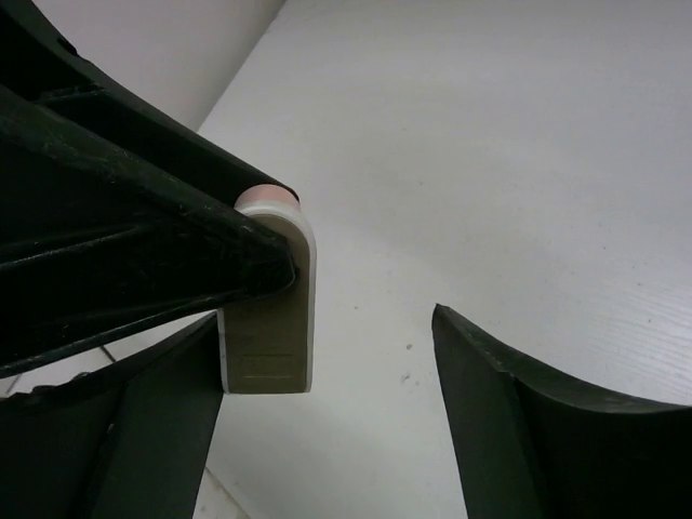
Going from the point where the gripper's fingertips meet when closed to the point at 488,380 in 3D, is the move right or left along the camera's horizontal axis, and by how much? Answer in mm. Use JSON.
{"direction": "right", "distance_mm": 36}

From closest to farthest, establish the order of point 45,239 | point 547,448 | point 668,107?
point 547,448, point 45,239, point 668,107

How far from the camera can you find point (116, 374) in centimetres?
8.9

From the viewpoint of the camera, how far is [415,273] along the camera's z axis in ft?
1.333

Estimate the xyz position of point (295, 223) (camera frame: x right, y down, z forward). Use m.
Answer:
(-0.014, -0.011, 0.114)

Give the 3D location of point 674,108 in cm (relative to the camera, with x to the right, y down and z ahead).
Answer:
(27.2, -12.8, 35.2)

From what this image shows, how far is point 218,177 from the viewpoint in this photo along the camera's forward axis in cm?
12.3

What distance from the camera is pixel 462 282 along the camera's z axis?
0.380 m

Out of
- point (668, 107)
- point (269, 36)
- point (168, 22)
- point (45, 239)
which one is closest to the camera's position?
point (45, 239)

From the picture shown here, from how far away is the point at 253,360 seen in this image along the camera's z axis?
0.423 feet

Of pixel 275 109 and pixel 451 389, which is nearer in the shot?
pixel 451 389

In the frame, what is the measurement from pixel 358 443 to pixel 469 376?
28.9cm

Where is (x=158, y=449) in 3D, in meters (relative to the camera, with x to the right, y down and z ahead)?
(-0.041, 0.040, 0.091)

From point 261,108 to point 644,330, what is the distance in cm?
57.0

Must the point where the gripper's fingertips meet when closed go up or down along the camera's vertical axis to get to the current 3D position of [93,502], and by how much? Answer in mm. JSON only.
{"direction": "down", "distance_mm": 21}

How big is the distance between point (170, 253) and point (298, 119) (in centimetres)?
53.1

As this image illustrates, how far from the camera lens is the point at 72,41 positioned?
59.6cm

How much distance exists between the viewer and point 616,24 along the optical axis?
16.22 inches

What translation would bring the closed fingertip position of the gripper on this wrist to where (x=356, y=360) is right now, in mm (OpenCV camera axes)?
(13, 72, 250)

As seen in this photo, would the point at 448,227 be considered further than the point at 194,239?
Yes

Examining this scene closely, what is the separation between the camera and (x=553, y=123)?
1.314 ft

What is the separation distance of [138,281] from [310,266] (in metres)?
0.044

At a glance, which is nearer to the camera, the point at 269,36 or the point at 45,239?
the point at 45,239

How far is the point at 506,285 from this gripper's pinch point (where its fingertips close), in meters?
0.252

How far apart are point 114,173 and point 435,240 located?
0.346 m

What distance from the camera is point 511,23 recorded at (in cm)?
47.8

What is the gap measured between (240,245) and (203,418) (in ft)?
0.169
